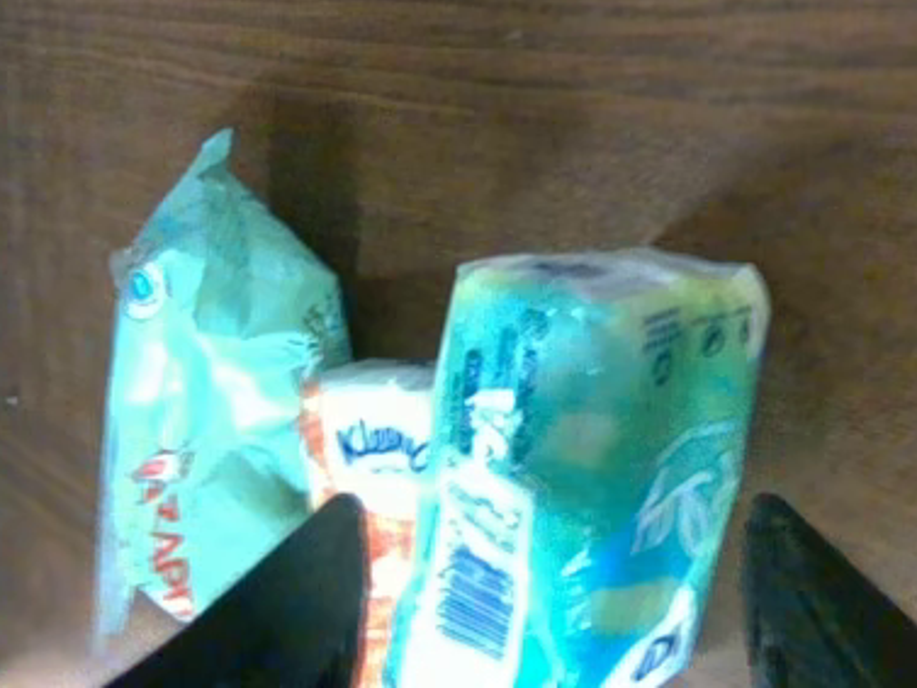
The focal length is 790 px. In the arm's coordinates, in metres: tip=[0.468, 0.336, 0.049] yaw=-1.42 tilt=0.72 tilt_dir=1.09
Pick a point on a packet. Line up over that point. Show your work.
Packet: at (604, 344)
Where the gripper would land: (559, 528)
Offset right in the image ~ 0.006 m
Offset up in the image ~ 0.023 m
Image right, in the arm's axes = (cos(yaw), sin(yaw)) = (cos(-1.42), sin(-1.42)) = (0.150, -0.989)
Image up, in the arm's axes = (-sin(yaw), cos(yaw)) = (0.989, 0.150)
Move = offset right * image right + offset up * image up = 0.006 * (0.150, -0.989) + 0.023 * (0.989, 0.150) = (0.024, -0.002) m
Target = tip + move = (0.468, 0.336) + (0.024, -0.002) = (0.492, 0.334) m
Distance to move = sqrt(0.024**2 + (-0.002)**2) = 0.024 m
Already lined up (within 0.02 m)? 0.024 >= 0.02, so no
